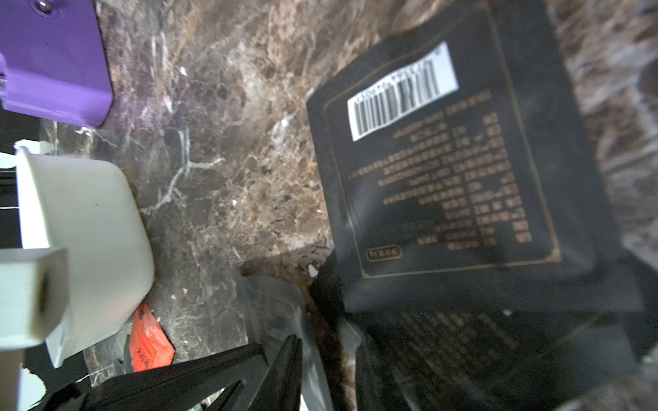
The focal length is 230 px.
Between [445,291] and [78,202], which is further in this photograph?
[78,202]

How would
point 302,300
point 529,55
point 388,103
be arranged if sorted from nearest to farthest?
point 529,55
point 388,103
point 302,300

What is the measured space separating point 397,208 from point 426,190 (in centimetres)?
1.2

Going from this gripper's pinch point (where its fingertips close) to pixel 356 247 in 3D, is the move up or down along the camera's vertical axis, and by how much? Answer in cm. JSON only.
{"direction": "up", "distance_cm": 3.6}

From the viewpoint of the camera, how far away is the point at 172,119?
0.583 feet

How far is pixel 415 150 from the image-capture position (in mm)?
82

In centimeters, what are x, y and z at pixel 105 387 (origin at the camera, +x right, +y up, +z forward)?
(-9.1, -6.8, 9.5)

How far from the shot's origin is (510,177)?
6.8 centimetres

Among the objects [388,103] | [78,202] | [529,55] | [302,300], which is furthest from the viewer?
[78,202]

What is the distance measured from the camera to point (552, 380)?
6.9cm

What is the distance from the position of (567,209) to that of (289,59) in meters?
0.116

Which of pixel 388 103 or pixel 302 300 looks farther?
pixel 302 300

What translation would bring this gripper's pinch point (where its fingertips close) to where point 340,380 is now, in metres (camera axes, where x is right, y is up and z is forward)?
(0.007, -0.029, 0.021)

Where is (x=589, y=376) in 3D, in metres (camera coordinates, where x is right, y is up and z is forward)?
(0.074, -0.043, 0.064)

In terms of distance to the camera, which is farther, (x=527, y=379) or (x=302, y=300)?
(x=302, y=300)

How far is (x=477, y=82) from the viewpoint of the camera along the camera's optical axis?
0.070 meters

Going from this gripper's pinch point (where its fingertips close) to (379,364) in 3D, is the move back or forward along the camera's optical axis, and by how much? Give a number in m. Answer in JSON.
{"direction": "back", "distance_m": 0.022}

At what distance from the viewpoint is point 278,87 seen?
0.115m

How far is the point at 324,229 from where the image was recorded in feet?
0.361

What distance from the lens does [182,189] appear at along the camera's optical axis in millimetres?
183

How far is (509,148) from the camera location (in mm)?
67

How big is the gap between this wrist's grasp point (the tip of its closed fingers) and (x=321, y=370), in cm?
2.6

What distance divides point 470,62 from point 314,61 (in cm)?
6.1

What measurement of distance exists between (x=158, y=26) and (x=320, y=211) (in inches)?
7.41

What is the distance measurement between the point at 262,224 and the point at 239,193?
0.026 m

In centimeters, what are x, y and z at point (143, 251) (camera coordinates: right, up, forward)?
(-17.2, -3.6, 21.8)

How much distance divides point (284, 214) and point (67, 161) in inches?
9.07
